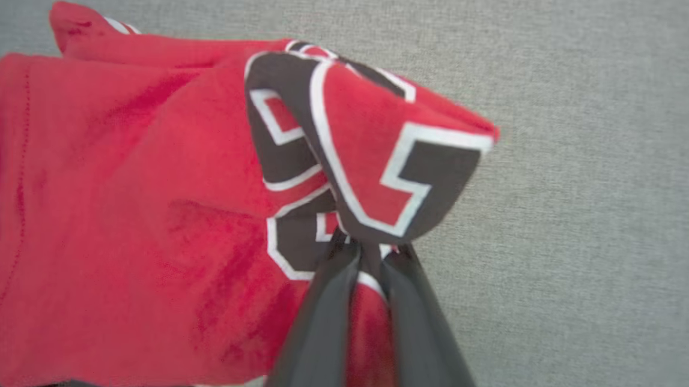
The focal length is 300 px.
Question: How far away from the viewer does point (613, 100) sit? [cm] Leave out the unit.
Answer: 13.8

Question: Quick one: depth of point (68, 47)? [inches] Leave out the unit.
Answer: 5.4

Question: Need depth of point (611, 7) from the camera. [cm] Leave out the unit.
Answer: 14.3

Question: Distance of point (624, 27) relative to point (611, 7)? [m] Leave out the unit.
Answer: 0.013

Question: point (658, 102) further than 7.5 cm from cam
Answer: Yes

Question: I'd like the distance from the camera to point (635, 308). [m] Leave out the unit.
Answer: 0.134

